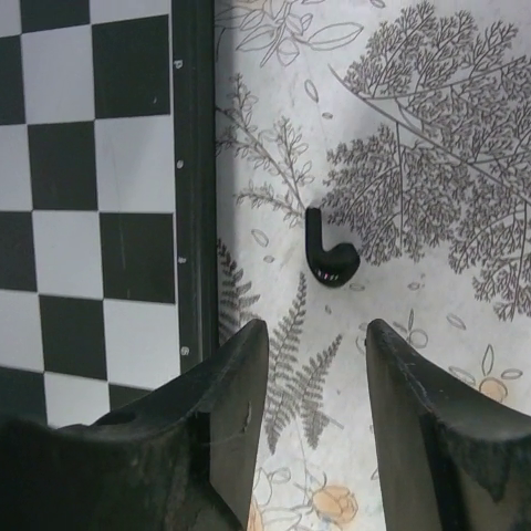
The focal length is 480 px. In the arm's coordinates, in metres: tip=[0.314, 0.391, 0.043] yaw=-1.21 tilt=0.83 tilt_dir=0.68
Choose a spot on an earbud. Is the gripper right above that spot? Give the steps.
Earbud: at (335, 264)
Spot straight below the gripper: (348, 309)
Offset right in the picture ≈ -0.001 m
Offset up in the picture ≈ 0.019 m
Picture right, in the arm's axes = (cos(yaw), sin(yaw)) = (cos(-1.21), sin(-1.21)) = (0.353, -0.936)
Picture up, in the arm's axes = (-sin(yaw), cos(yaw)) = (0.936, 0.353)
Move = offset right × picture right + offset up × picture up = -0.001 × (0.353, -0.936) + 0.019 × (0.936, 0.353) = (0.017, 0.008) m
New position = tip + move = (0.314, 0.391) + (0.017, 0.008) = (0.331, 0.399) m
Length of the move = √(0.017² + 0.008²) = 0.019 m
Lined up (within 0.02 m)? 0.019 < 0.02, so yes
